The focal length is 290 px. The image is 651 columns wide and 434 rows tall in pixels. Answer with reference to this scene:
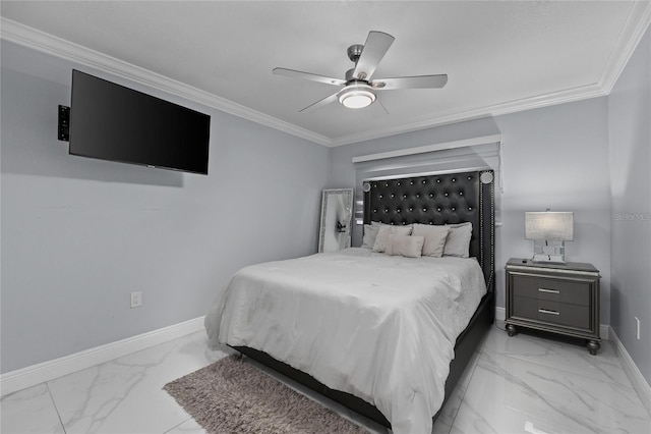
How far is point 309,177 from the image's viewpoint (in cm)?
419

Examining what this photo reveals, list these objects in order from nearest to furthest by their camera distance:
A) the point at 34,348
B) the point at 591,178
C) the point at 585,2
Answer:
the point at 585,2, the point at 34,348, the point at 591,178

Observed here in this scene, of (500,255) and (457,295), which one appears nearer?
(457,295)

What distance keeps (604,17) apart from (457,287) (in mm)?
1876

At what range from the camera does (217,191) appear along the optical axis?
3.04m

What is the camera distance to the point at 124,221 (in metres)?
2.38

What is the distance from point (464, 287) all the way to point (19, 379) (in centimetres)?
311

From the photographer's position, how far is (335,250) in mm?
4215

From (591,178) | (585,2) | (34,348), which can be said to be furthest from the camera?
(591,178)

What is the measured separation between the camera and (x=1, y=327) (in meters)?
1.86

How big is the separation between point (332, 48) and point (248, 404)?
7.86 feet

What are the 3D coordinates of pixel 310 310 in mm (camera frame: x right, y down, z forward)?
(-88, 554, 1726)

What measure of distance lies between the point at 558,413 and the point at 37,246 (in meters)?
3.44

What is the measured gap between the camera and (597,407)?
1698 millimetres

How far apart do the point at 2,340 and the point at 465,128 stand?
437cm

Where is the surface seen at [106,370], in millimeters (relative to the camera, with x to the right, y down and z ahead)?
(-1608, 1123, 2127)

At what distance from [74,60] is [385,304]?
9.11 ft

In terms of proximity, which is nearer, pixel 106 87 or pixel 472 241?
pixel 106 87

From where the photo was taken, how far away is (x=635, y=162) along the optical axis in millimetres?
1968

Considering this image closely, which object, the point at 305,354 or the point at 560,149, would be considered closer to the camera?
the point at 305,354

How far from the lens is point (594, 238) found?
2639 mm

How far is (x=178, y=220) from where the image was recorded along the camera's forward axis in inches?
108

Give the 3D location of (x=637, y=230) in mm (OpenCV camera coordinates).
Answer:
(2093, 92, 1946)
